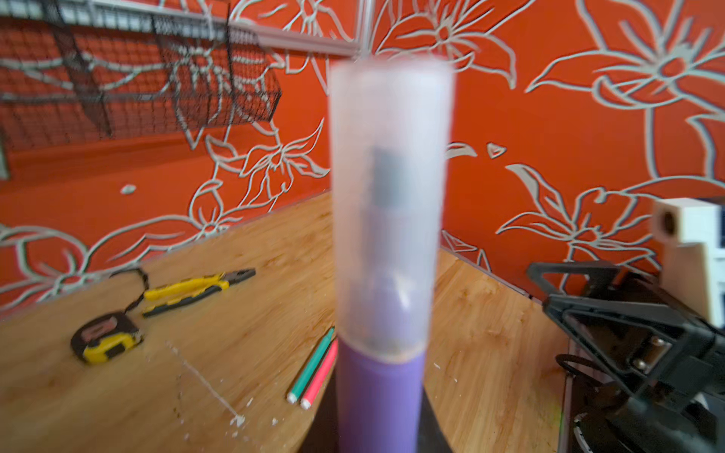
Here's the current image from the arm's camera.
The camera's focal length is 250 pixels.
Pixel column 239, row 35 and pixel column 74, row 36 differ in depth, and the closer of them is pixel column 74, row 36.
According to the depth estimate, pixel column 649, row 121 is 443 mm from the camera.
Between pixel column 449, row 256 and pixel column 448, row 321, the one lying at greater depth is pixel column 449, row 256.
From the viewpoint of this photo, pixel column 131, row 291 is 449 mm away.
